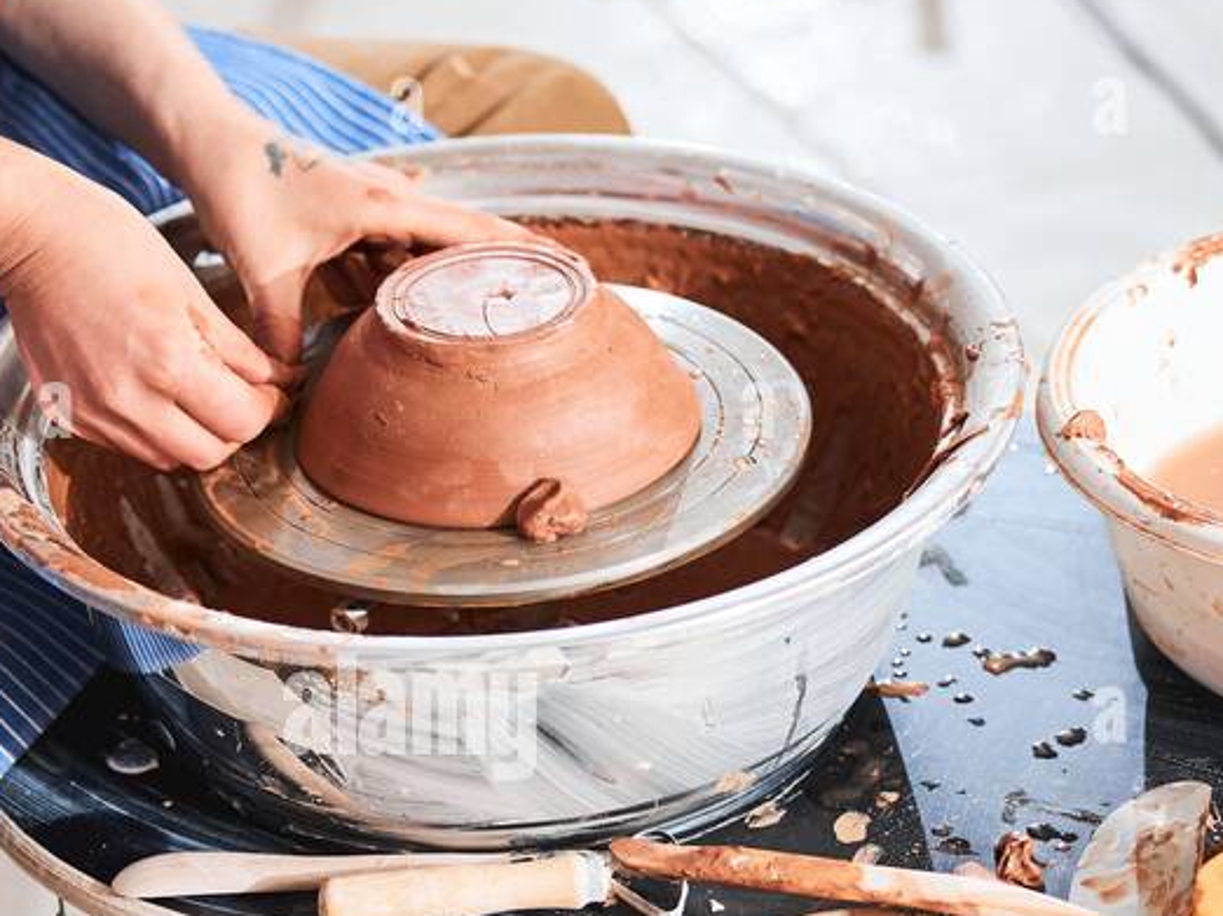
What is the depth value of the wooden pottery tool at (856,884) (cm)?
175.5 cm
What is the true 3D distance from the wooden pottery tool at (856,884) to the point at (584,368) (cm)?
23.5 cm
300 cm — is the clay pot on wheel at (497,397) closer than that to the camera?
yep
